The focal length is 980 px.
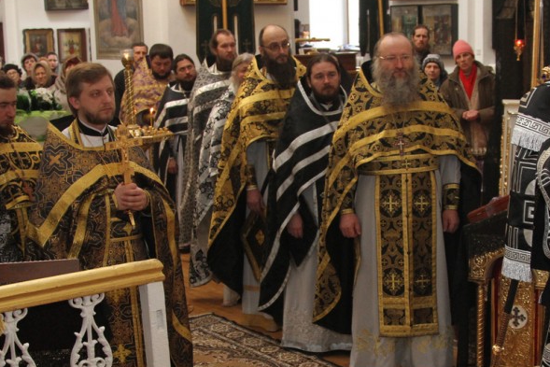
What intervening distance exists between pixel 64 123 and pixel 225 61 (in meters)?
3.56

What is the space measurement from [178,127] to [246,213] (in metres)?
2.06

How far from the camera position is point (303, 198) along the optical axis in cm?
583

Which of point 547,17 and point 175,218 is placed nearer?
point 175,218

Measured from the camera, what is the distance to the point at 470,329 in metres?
5.56

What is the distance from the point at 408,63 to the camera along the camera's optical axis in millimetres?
5078

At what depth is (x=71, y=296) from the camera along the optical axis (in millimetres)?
3177

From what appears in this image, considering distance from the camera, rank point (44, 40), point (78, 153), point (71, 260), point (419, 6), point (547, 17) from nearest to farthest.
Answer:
point (71, 260) → point (78, 153) → point (547, 17) → point (419, 6) → point (44, 40)

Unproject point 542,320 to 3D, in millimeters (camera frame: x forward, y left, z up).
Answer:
(4926, -1362, -700)

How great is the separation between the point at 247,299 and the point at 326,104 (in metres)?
1.53

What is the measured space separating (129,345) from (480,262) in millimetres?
1848

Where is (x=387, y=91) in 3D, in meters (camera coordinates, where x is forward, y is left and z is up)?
(5.11, -0.59, 0.48)

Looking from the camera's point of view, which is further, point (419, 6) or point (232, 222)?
point (419, 6)

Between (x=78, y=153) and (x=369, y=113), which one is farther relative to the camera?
(x=369, y=113)

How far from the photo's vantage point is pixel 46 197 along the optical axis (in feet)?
13.4

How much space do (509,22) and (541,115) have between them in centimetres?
765

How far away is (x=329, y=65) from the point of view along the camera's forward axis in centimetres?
573

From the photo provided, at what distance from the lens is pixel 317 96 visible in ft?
19.1

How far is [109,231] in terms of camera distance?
415 cm

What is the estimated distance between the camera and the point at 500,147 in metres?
8.27

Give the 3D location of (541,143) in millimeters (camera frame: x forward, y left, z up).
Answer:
(2831, -774, 118)

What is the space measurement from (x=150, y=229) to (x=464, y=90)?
16.3 ft

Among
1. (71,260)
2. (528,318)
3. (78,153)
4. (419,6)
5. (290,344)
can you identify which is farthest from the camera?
(419,6)
